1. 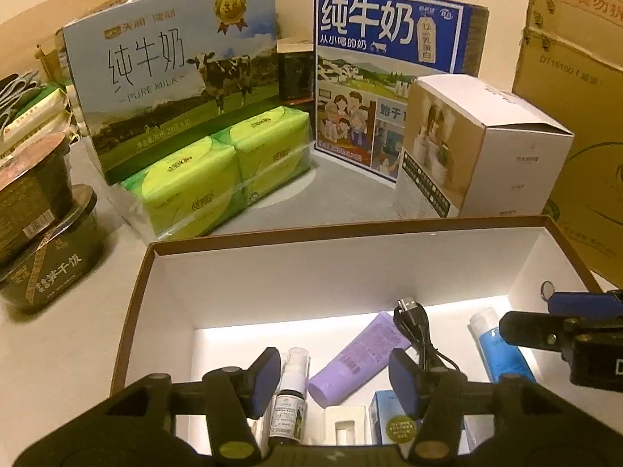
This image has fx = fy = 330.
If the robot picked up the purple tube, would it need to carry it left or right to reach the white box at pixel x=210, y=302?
left
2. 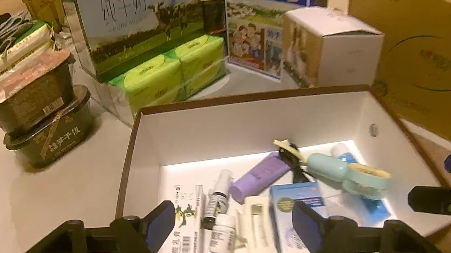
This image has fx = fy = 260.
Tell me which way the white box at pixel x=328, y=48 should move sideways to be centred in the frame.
left
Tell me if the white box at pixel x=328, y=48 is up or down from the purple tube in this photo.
up
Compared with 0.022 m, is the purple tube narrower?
No.
